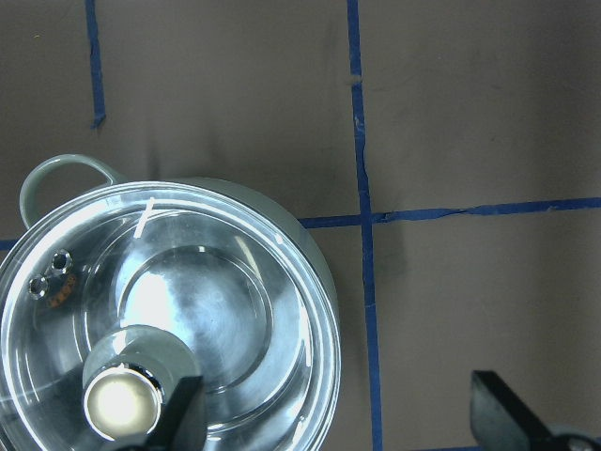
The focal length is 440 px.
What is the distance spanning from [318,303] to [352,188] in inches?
6.12

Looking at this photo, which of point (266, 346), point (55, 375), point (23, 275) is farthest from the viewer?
point (266, 346)

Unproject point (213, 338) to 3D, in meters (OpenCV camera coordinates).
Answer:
(-0.078, 0.099, 0.383)

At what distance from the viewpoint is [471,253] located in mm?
412

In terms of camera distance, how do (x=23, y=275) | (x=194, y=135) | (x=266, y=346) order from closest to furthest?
(x=23, y=275), (x=266, y=346), (x=194, y=135)

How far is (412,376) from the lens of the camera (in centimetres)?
42.2

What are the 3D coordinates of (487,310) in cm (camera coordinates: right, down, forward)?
(17.7, 8.1, 41.6)

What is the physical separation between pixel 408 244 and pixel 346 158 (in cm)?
10.1

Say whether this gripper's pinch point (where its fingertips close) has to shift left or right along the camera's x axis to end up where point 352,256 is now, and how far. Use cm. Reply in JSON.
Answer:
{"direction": "right", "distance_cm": 3.6}

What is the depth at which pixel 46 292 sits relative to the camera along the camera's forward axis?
31.0 centimetres

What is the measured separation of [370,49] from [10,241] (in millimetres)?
386

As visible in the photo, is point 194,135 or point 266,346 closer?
point 266,346

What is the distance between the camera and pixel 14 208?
1.365 feet

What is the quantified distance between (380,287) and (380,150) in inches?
5.06

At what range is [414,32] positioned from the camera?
399 mm

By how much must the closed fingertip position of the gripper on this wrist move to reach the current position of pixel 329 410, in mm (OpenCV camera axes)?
(6, 66, 133)

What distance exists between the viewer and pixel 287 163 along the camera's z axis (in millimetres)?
409

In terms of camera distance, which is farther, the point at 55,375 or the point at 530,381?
the point at 530,381

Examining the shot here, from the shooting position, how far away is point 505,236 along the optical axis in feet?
1.348

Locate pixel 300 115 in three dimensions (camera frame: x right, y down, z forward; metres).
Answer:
(-0.001, -0.103, 0.406)

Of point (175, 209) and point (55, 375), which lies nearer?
point (175, 209)

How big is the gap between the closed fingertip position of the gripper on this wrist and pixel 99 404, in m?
0.142

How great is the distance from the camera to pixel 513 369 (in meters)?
0.421

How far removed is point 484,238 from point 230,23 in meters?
0.309

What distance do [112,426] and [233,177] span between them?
0.238 meters

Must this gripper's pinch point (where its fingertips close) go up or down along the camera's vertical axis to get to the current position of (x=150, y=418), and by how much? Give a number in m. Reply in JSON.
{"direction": "down", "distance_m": 0.044}

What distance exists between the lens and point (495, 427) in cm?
12.6
